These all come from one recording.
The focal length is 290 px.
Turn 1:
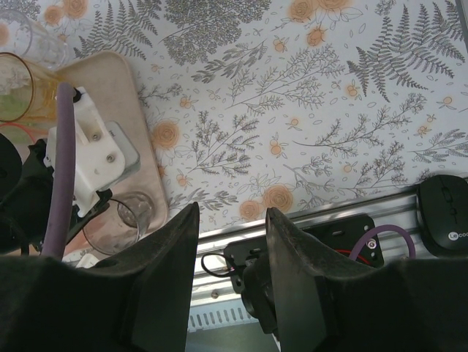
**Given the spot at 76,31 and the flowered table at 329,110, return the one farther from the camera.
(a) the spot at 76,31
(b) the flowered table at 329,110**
a

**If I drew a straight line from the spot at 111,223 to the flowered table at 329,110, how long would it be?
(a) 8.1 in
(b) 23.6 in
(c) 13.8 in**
c

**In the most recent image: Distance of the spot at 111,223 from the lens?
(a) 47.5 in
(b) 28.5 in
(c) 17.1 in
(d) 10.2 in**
c

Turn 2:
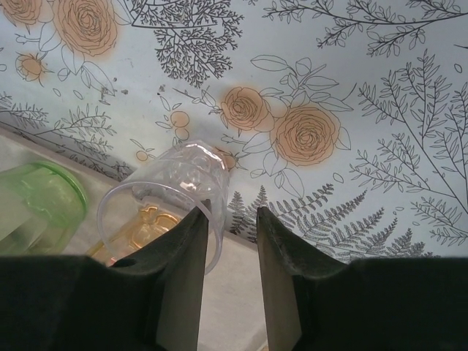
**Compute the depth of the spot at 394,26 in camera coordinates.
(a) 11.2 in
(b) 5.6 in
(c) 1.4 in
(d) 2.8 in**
b

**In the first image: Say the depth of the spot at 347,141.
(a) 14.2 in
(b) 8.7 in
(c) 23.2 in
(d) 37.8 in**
a

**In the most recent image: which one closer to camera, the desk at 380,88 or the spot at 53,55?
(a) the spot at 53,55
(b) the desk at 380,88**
b

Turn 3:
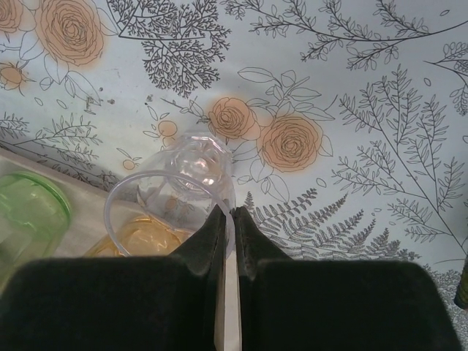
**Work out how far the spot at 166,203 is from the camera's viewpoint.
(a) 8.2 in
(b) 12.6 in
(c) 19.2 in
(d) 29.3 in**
a

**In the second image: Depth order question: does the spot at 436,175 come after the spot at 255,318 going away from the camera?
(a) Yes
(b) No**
b

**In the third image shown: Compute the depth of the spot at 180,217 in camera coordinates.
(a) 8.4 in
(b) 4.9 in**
a

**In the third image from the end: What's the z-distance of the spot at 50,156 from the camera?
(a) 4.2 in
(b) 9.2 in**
b

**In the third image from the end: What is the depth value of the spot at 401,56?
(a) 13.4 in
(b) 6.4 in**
a

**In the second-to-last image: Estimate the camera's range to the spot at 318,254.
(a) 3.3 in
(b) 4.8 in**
a

